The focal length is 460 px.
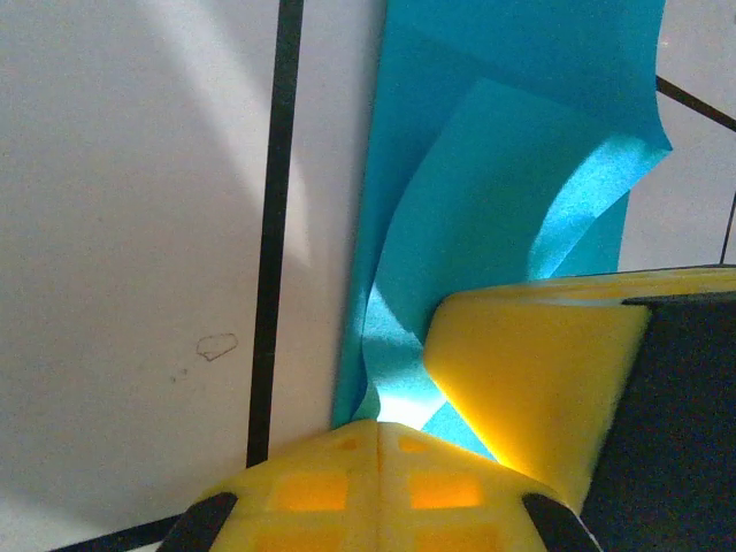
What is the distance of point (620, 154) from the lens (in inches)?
4.67

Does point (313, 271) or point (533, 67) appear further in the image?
point (533, 67)

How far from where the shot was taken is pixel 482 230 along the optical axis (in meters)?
0.098

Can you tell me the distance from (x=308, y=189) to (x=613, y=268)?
0.106m

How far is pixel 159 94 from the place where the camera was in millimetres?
62

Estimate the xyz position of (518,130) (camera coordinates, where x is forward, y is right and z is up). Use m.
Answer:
(0.099, 0.033, 0.032)

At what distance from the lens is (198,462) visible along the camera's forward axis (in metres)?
0.074

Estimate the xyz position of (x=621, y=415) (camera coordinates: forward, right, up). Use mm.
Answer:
(63, 35, -19)

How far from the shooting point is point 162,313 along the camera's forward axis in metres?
0.067

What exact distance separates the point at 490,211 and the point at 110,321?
75mm

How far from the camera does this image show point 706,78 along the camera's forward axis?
0.497 feet

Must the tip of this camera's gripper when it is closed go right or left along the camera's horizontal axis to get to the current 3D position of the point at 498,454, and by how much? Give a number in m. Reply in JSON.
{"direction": "right", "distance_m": 0.021}

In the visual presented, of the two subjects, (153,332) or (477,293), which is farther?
(477,293)

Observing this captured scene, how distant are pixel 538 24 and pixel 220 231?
83 millimetres

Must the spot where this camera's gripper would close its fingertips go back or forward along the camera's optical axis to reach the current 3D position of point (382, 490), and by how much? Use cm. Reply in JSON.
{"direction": "back", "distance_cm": 2.9}

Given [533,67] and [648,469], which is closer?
[648,469]

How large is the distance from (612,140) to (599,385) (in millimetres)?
80

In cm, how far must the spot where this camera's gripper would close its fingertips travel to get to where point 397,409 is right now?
0.9

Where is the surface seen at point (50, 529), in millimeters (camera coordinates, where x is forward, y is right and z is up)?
(64, -45, -35)

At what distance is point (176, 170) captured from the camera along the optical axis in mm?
65

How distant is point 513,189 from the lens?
0.100 m

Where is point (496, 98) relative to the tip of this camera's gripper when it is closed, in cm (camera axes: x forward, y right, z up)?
(0.1, 2.6, 7.2)

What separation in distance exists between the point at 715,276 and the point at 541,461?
49 mm

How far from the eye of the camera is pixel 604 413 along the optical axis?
6.3 cm

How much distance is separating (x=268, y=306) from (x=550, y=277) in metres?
0.073
